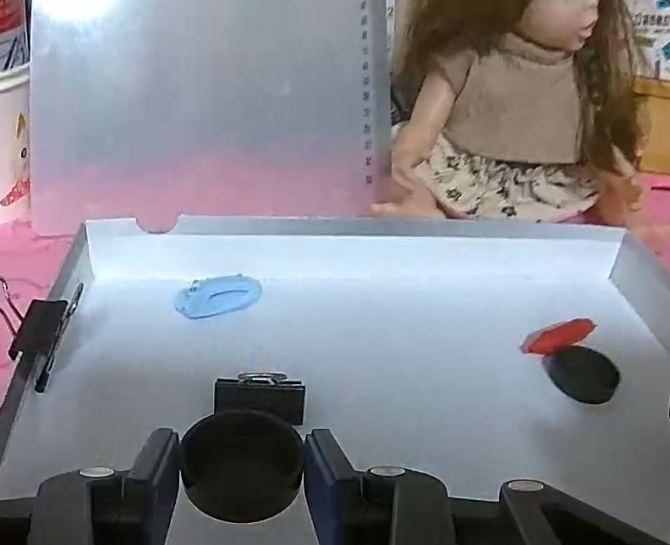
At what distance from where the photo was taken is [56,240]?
1.106ft

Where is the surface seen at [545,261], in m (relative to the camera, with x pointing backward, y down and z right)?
(-0.334, -0.007, 0.116)

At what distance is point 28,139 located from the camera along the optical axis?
0.34 metres

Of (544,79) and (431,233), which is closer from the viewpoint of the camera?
(431,233)

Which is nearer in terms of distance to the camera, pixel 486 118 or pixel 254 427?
pixel 254 427

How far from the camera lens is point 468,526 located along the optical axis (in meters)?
0.09

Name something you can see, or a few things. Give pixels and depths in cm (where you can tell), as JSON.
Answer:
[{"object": "doll", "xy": [510, 71], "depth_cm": 37.8}, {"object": "black round cap", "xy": [243, 471]}, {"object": "black disc", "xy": [584, 374], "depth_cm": 25.9}, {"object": "black binder clip", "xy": [259, 393]}, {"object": "shallow white box tray", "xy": [419, 244], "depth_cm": 31.9}]

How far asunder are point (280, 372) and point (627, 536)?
18.7 cm

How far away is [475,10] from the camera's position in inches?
13.96

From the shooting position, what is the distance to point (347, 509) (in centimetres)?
10.0

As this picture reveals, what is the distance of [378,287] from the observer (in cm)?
31.3

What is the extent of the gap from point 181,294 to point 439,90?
219 millimetres

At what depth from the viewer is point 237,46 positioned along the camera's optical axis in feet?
1.20

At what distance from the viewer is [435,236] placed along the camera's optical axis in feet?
1.05

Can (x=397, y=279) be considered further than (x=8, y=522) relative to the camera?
Yes

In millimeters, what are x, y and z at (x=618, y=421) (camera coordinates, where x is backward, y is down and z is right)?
(-246, 62, 123)

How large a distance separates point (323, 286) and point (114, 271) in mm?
103

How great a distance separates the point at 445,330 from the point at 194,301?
0.375 ft
